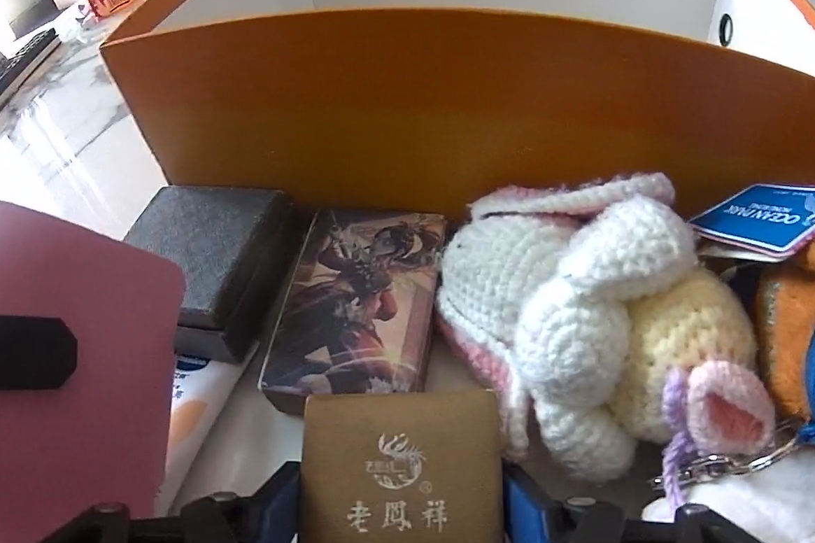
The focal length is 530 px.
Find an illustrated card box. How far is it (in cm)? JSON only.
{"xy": [359, 306], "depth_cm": 19.7}
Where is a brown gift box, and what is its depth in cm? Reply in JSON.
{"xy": [401, 488], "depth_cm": 12.1}
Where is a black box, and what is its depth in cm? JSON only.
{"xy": [217, 257], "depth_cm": 19.8}
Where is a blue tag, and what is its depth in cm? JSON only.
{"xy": [770, 215], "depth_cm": 12.2}
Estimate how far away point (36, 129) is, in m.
0.36
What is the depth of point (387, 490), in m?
0.12
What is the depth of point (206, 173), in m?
0.22
